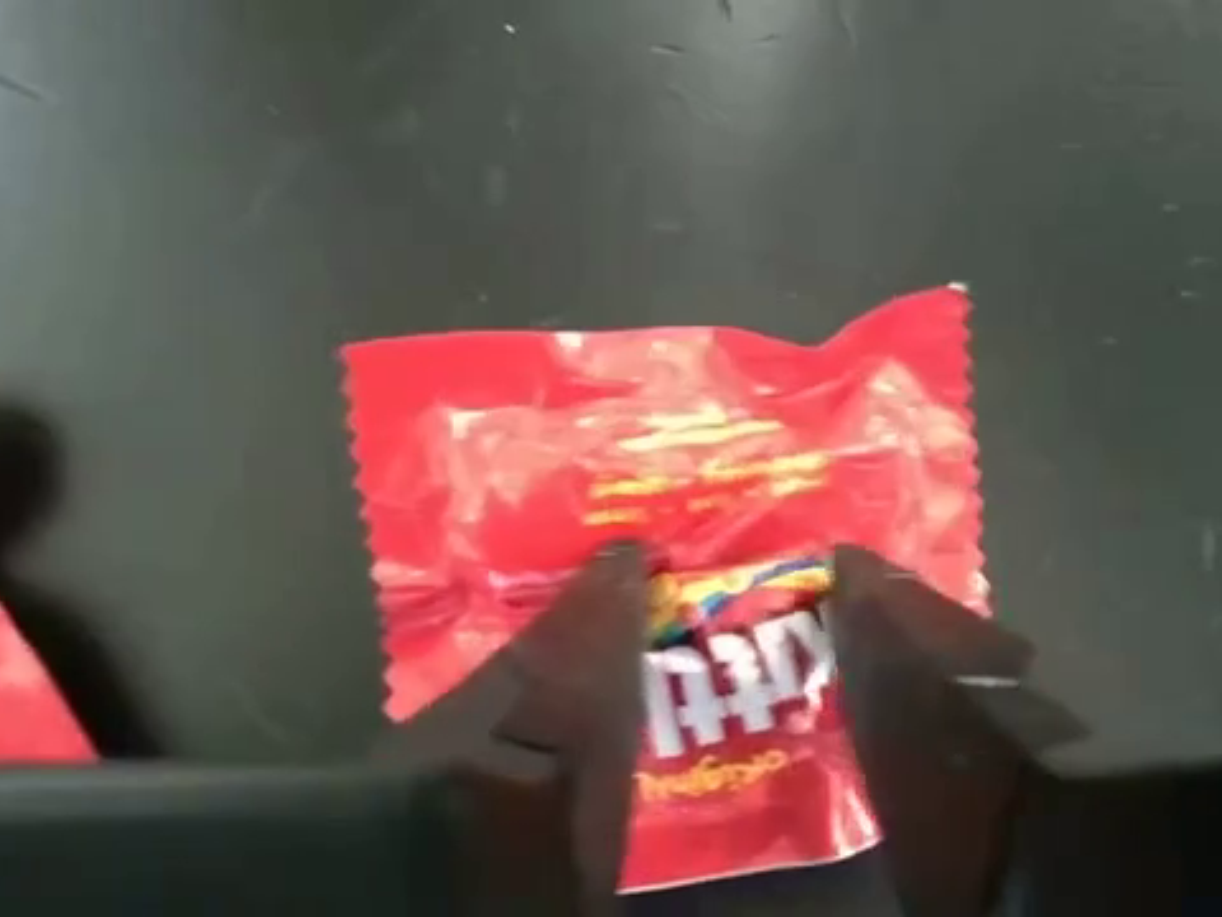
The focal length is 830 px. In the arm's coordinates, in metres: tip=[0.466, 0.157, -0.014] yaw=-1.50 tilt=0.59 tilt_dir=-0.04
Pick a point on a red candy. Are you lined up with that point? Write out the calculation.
Red candy: at (665, 510)
Going straight down, the gripper lands at: (728, 594)
Offset right in the image ≈ -0.010 m
Offset up in the image ≈ 0.009 m
Image right, in the arm's axes = (cos(yaw), sin(yaw)) = (cos(-1.50), sin(-1.50)) = (0.071, -0.997)
Image up, in the arm's axes = (-sin(yaw), cos(yaw)) = (0.997, 0.071)
Move = offset right * image right + offset up * image up = -0.010 * (0.071, -0.997) + 0.009 * (0.997, 0.071) = (0.008, 0.011) m
New position = tip + move = (0.466, 0.157) + (0.008, 0.011) = (0.474, 0.168) m
Length of the move = sqrt(0.008^2 + 0.011^2) = 0.014 m
Lined up (within 0.02 m)? 0.014 < 0.02, so yes
